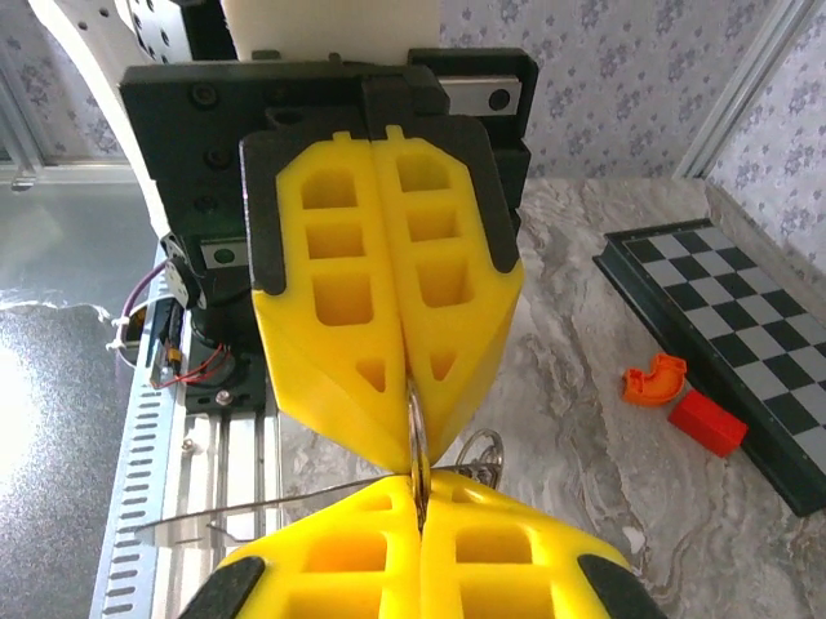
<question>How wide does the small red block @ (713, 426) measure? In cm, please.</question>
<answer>About 3.9 cm across.</answer>
